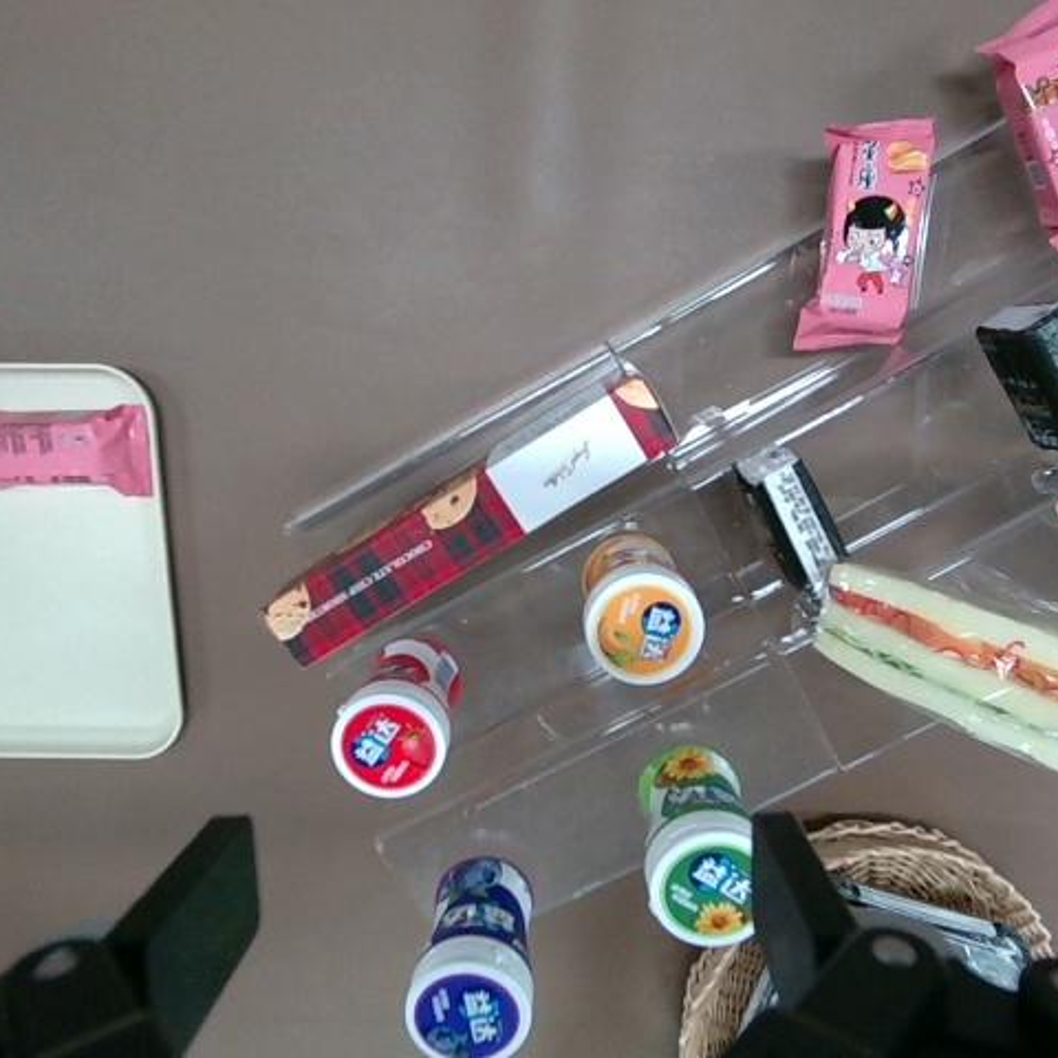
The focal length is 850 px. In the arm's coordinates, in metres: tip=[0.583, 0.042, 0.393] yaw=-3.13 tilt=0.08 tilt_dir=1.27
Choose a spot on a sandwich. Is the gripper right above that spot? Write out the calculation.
Sandwich: at (1037, 684)
Spot straight below the gripper: (568, 485)
Gap right in the picture ≈ 0.191 m
Gap up in the picture ≈ -0.050 m
Picture right, in the arm's axes = (cos(yaw), sin(yaw)) = (cos(-3.13), sin(-3.13)) = (-1.000, -0.012)
Picture up, in the arm's axes = (-sin(yaw), cos(yaw)) = (0.012, -1.000)
Move = gap right * picture right + gap up * picture up = 0.191 * (-1.000, -0.012) + (-0.050) * (0.012, -1.000) = (-0.192, 0.048) m
Goal = tip + move = (0.583, 0.042) + (-0.192, 0.048) = (0.391, 0.090) m
Distance to move = sqrt((-0.192)^2 + 0.048^2) = 0.198 m
Lined up (within 0.02 m)? 0.198 >= 0.02, so no
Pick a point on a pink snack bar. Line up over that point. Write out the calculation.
Pink snack bar: at (860, 303)
Spot straight below the gripper: (568, 485)
Gap right in the picture ≈ 0.162 m
Gap up in the picture ≈ 0.107 m
Picture right, in the arm's axes = (cos(yaw), sin(yaw)) = (cos(-3.13), sin(-3.13)) = (-1.000, -0.012)
Picture up, in the arm's axes = (-sin(yaw), cos(yaw)) = (0.012, -1.000)
Move = gap right * picture right + gap up * picture up = 0.162 * (-1.000, -0.012) + 0.107 * (0.012, -1.000) = (-0.161, -0.109) m
Goal = tip + move = (0.583, 0.042) + (-0.161, -0.109) = (0.422, -0.067) m
Distance to move = sqrt((-0.161)^2 + (-0.109)^2) = 0.194 m
Lined up already (within 0.02 m)? 0.194 >= 0.02, so no
